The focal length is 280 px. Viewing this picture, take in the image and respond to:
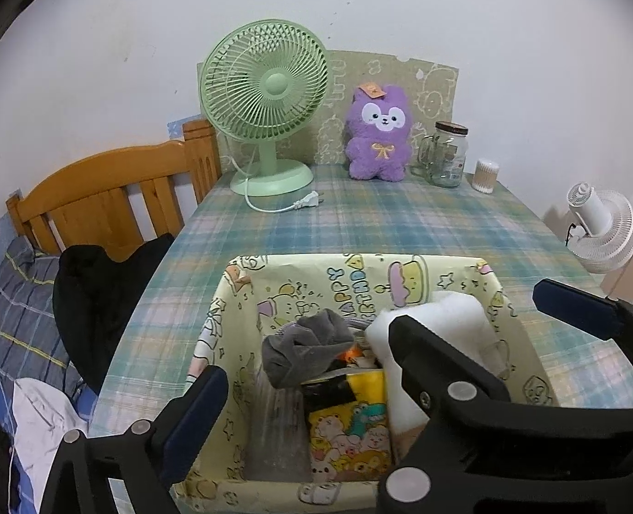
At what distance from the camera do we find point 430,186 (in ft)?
1.83

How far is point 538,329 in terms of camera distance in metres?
0.25

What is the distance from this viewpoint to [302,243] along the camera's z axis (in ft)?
1.26

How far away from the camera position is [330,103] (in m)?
0.57

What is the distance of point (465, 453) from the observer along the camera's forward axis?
0.135 feet

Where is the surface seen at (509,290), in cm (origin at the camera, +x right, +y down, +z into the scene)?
(24.7, 3.7, 30.1)

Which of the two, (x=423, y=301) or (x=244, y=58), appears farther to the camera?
(x=244, y=58)

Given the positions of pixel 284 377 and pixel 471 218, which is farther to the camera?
pixel 471 218

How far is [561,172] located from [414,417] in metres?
0.94

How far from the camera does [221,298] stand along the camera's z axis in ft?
0.55

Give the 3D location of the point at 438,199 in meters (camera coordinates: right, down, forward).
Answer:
(0.235, -0.118, 0.507)

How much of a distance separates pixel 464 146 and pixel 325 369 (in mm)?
555

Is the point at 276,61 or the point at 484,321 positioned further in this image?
the point at 276,61

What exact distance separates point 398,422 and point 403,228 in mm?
325

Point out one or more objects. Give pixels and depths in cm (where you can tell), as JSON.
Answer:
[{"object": "small white fan", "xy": [604, 232]}, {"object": "blue-green plaid cloth", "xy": [404, 225], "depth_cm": 42.2}, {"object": "orange-brown slatted wooden headboard", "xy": [106, 189], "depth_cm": 61.6}]

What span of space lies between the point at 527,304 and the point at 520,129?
1.894 feet

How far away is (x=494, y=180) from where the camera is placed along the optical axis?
1.771 ft

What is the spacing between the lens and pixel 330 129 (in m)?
0.61
